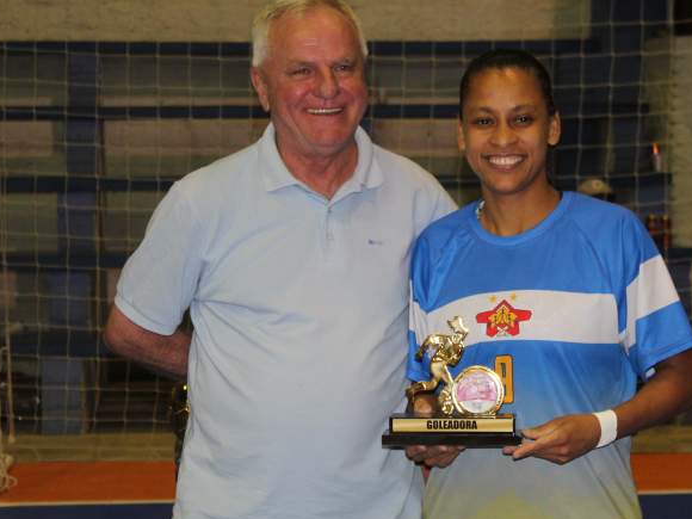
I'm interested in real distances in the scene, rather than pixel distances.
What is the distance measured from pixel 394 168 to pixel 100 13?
733 cm

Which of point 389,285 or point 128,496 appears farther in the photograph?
point 128,496

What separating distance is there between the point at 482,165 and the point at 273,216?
39 centimetres

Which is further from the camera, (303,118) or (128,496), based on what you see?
(128,496)

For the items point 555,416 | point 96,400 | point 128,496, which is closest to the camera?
point 555,416

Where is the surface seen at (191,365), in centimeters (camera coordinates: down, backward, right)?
(20, -257, -28)

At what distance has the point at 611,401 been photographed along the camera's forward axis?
224 cm

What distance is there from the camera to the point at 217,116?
29.6ft

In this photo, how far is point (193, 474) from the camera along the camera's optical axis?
8.20ft

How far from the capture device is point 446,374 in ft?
7.52

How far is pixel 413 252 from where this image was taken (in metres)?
2.46

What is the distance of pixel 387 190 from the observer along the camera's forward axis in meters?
2.57

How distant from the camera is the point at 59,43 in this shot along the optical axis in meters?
8.91

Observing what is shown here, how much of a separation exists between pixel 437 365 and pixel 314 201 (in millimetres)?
390

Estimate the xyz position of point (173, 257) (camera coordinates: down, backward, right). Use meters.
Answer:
(0.00, -2.51, -0.31)

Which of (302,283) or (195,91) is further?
(195,91)

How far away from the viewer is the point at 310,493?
241 cm

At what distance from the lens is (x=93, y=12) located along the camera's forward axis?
9.57 m

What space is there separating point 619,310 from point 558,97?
23.7 ft

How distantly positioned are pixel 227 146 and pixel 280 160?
7.03m

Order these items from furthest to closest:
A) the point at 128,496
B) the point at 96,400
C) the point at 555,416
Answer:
the point at 96,400 > the point at 128,496 > the point at 555,416

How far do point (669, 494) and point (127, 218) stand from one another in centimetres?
452

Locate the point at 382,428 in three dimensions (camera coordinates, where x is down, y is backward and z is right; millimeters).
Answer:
(299, -2461, 64)
